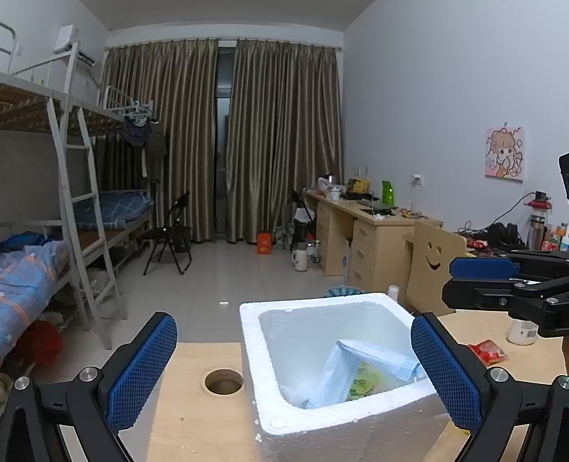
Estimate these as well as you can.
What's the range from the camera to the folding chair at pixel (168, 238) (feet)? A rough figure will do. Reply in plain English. 9 feet.
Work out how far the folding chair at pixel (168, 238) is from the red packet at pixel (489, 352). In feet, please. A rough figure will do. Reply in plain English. About 9 feet, straight-line.
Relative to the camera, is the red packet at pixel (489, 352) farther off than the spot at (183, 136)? no
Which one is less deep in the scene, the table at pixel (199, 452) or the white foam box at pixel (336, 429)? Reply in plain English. the white foam box
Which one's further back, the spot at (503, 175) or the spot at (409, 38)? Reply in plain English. The spot at (409, 38) lies farther out.
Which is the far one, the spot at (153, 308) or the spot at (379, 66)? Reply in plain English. The spot at (379, 66) is farther.
